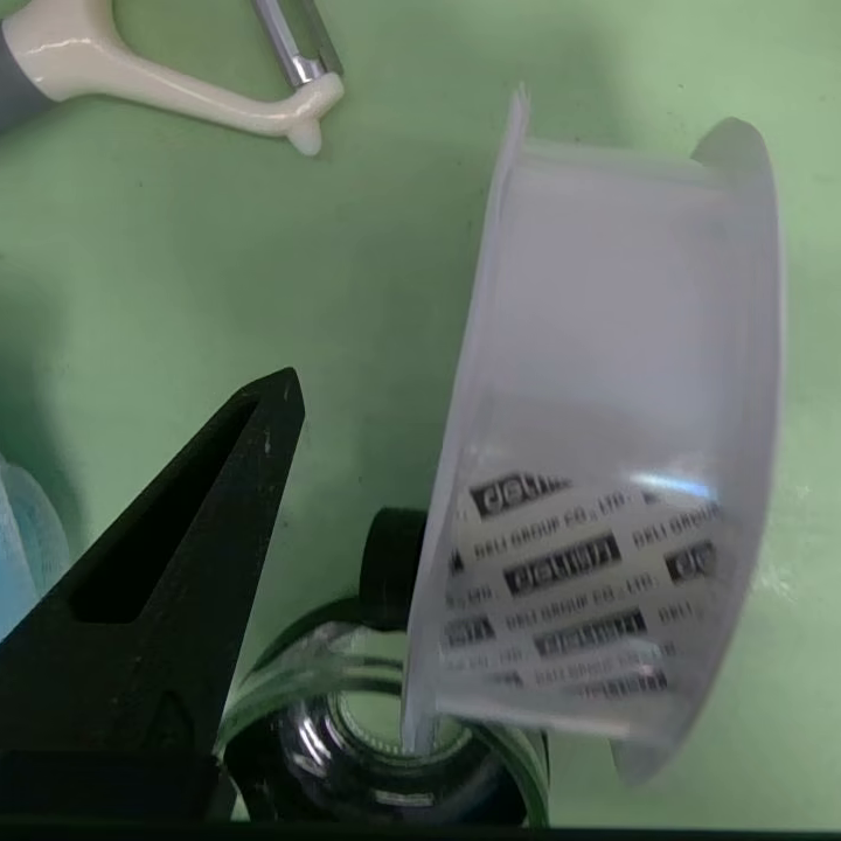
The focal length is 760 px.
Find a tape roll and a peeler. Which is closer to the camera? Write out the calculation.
Tape roll: pixel (610, 409), depth ≈ 8.6 cm
Peeler: pixel (119, 70), depth ≈ 16.6 cm
Comparison: 8.6 < 16.6
Closer: tape roll
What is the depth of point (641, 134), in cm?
17.7
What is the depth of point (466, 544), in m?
0.088
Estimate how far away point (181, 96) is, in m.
0.171
